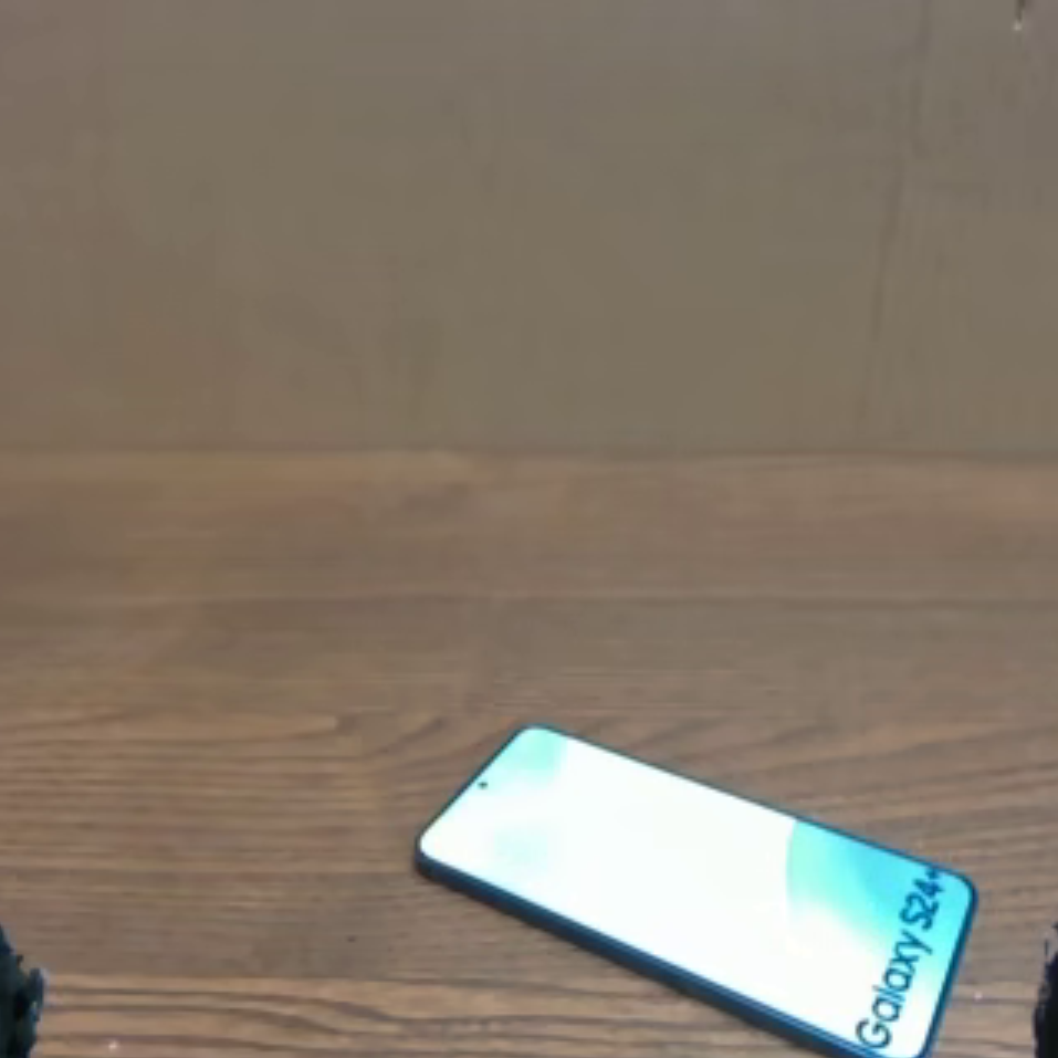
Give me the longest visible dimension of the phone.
~156 millimetres
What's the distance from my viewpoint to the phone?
~307 millimetres
